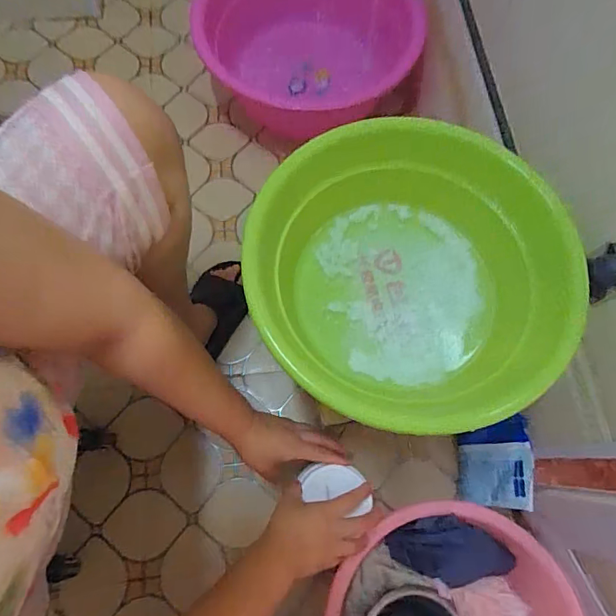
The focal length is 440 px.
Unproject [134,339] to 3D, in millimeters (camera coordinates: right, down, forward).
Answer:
(-149, 27, 377)

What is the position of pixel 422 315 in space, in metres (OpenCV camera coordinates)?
(0.141, 0.009, 0.540)

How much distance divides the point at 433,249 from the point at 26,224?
0.444 meters

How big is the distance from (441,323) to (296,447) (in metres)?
0.245

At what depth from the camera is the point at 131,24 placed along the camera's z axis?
3.473 ft

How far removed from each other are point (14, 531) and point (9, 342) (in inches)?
5.07

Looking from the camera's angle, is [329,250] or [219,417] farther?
[329,250]

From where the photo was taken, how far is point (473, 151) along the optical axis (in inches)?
19.26

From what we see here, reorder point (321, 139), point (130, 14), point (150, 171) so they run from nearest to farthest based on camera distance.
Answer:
point (150, 171) < point (321, 139) < point (130, 14)

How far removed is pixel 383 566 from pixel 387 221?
0.482 meters

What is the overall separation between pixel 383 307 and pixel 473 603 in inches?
16.70

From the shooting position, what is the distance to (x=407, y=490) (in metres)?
0.697

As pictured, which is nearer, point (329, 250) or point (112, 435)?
point (329, 250)

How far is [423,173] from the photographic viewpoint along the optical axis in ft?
1.723

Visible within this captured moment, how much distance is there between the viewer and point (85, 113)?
0.380 meters

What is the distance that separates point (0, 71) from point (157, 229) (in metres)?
0.896

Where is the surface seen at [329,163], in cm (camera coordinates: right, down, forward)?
(2.4, -16.4, 49.9)

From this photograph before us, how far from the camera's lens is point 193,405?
18.47 inches

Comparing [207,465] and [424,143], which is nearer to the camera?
[424,143]

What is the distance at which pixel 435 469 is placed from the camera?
2.300 ft

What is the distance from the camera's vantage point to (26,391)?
0.301m

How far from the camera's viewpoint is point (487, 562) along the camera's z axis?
60.4 cm

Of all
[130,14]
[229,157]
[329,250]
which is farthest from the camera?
[130,14]
